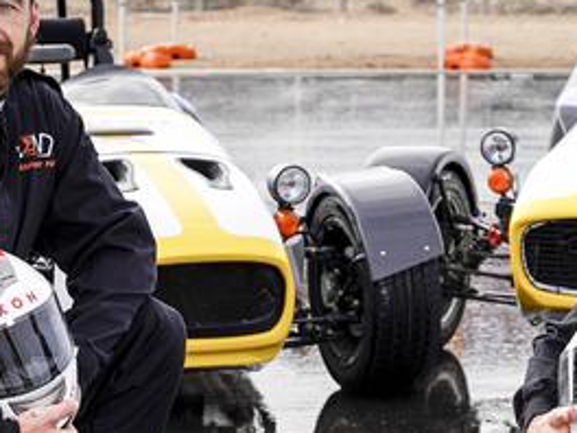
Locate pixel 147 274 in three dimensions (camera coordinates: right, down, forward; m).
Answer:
(-0.33, 0.13, 5.08)

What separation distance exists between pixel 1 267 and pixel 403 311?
331 centimetres

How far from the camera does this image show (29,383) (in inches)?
182

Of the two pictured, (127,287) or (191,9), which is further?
(191,9)

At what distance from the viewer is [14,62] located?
15.9ft

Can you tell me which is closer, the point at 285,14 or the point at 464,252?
the point at 464,252

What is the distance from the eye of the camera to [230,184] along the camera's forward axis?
7.89 metres

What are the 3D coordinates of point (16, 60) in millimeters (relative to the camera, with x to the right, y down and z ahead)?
(-601, -345, 4861)

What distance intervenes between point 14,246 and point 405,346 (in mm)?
3163

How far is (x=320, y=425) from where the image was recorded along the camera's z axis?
25.0 ft

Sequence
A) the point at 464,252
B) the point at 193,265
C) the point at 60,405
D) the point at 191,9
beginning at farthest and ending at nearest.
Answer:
the point at 191,9 > the point at 464,252 > the point at 193,265 > the point at 60,405

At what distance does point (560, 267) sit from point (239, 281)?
4.43ft

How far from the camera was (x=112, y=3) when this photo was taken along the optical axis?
103 feet

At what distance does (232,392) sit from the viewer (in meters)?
8.19

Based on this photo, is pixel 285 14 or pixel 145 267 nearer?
pixel 145 267

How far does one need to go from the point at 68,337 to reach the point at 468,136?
40.1ft

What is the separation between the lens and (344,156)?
1521 centimetres

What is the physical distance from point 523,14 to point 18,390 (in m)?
28.1

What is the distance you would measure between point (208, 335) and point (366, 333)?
709 mm

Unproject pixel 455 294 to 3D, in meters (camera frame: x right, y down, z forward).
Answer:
(0.67, 0.31, 8.79)

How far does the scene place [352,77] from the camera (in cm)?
2229

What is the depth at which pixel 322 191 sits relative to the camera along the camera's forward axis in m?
8.31

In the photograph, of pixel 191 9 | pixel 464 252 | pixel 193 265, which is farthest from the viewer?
pixel 191 9
